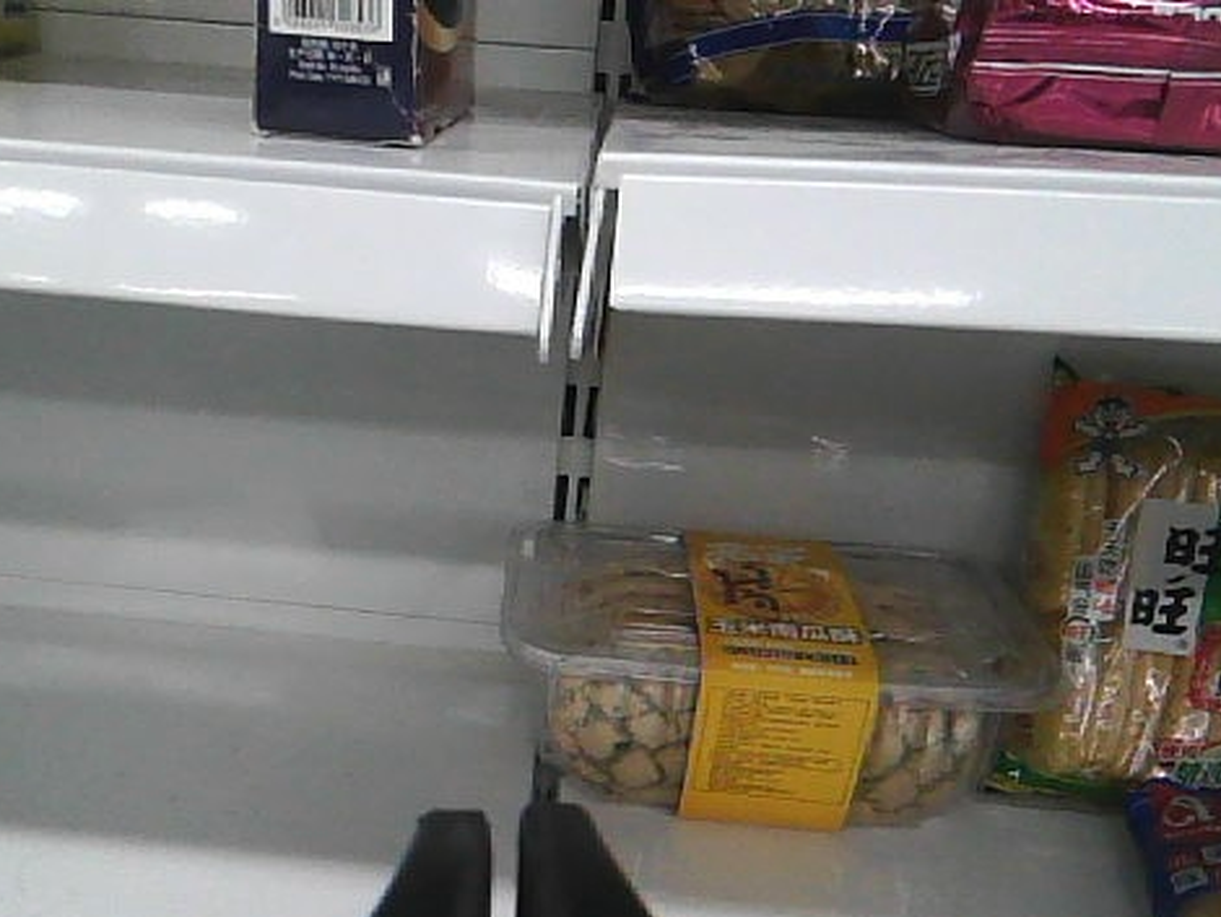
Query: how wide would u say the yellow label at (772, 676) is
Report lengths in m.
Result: I'd estimate 0.072 metres.
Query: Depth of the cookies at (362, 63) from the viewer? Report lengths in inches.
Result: That's 12.5 inches.
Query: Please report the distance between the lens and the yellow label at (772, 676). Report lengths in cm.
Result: The yellow label at (772, 676) sits about 52.7 centimetres away.
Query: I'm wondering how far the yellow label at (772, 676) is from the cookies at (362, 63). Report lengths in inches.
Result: Just about 12.0 inches.
